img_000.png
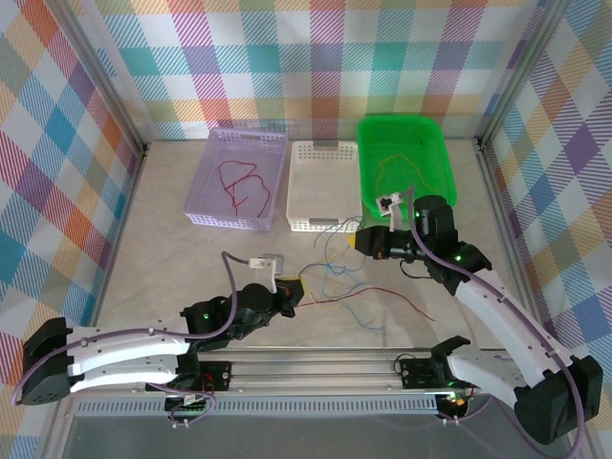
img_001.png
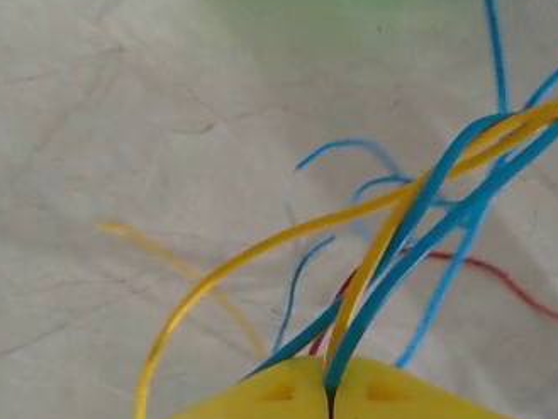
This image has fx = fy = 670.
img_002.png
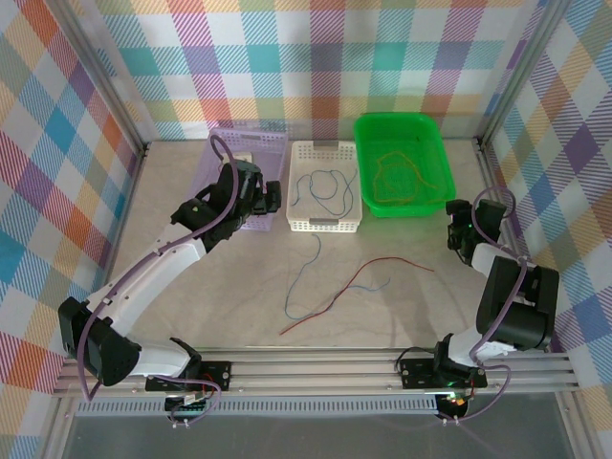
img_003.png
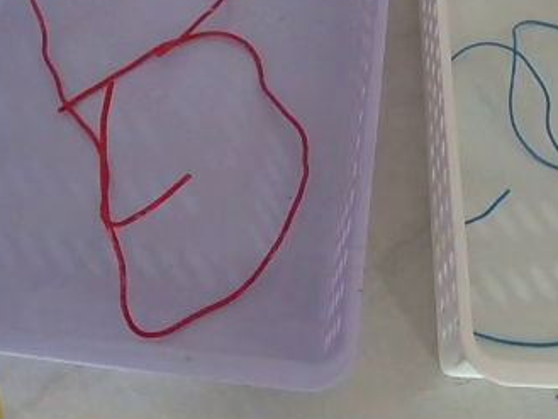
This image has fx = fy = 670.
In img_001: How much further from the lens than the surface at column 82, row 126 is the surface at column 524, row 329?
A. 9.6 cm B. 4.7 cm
A. 9.6 cm
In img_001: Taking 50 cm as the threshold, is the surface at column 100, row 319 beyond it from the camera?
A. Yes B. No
B. No
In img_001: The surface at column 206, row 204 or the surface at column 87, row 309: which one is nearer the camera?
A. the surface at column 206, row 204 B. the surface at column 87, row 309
B. the surface at column 87, row 309
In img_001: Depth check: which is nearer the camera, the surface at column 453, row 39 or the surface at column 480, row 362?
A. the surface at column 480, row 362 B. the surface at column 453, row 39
A. the surface at column 480, row 362
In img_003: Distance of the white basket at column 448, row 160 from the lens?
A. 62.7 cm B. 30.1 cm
B. 30.1 cm
